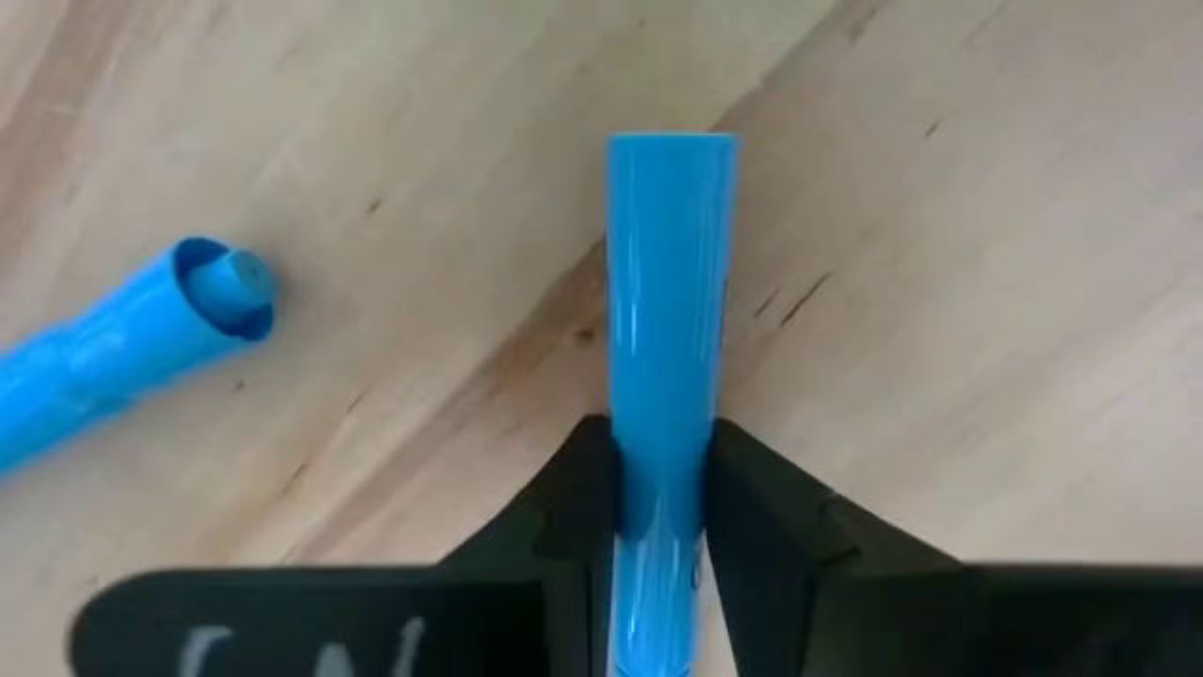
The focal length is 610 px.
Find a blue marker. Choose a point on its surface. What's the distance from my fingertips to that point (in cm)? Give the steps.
Where the fingertips would meet: at (662, 450), depth ~ 11.0 cm
Blue marker: at (670, 168), depth ~ 7.4 cm
Ahead = object depth - fingertip depth = 7.4 - 11.0 = -3.6 cm
Right of the fingertips ~ -0.2 cm
Down from the fingertips ~ -4.0 cm
Total distance = sqrt(ahead**2 + right**2 + down**2) = sqrt((-3.6)**2 + (-0.2)**2 + (-4.0)**2) = 5.4 cm
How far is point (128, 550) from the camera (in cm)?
10.9
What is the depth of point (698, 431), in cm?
8.7
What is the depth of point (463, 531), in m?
0.109
